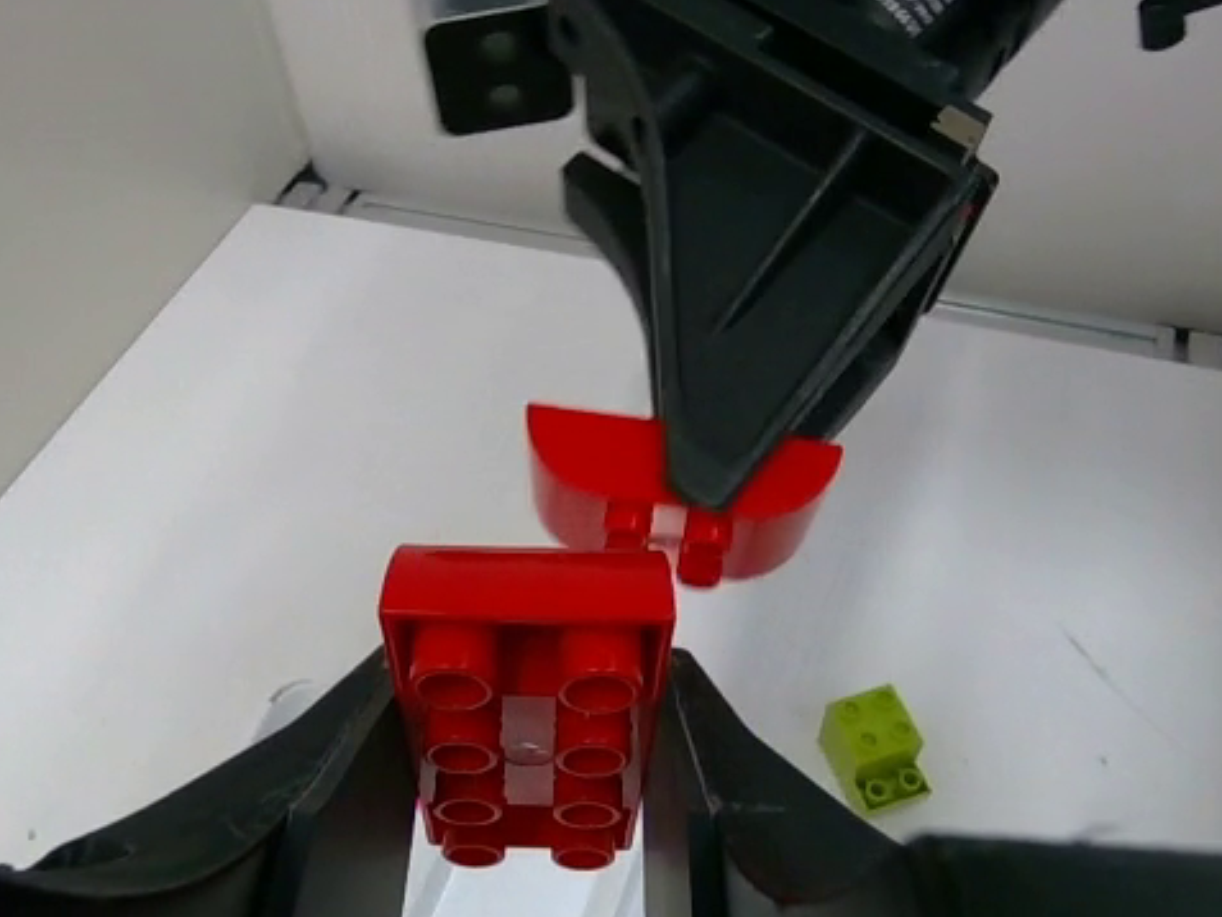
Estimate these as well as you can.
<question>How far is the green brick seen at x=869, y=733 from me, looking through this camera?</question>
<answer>Approximately 438mm.</answer>
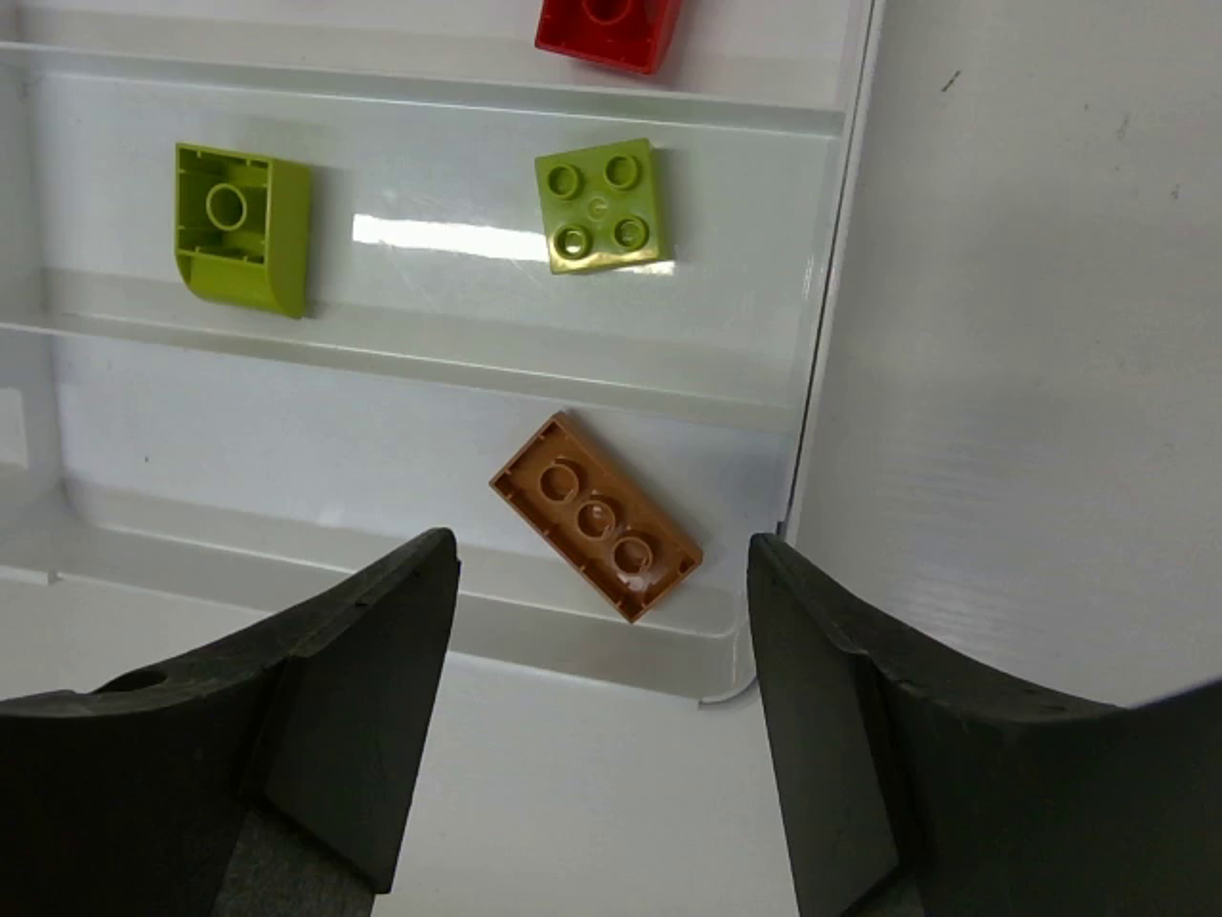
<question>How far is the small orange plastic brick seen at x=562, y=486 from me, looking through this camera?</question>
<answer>Approximately 237mm.</answer>
